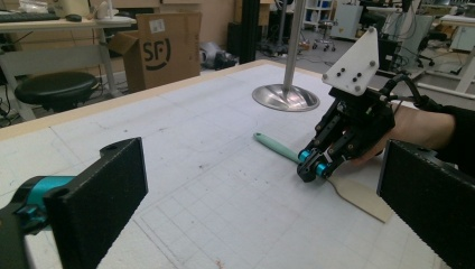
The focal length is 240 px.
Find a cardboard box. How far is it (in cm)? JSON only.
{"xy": [159, 48], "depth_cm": 168.1}
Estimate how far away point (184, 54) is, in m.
1.858
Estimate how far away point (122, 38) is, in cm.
158.9
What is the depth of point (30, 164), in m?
0.311
